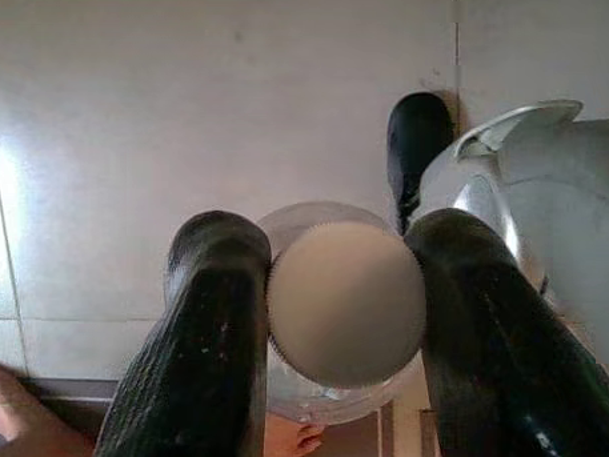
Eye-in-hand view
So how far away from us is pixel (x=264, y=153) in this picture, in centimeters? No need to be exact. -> 65 centimeters.
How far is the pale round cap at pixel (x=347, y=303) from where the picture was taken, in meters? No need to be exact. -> 0.09 meters.
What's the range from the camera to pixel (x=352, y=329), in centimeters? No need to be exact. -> 9 centimeters.
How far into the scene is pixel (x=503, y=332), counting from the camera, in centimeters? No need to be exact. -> 7 centimeters.
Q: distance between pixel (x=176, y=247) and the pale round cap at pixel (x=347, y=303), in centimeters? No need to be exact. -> 3 centimeters.
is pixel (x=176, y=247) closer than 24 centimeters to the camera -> Yes.
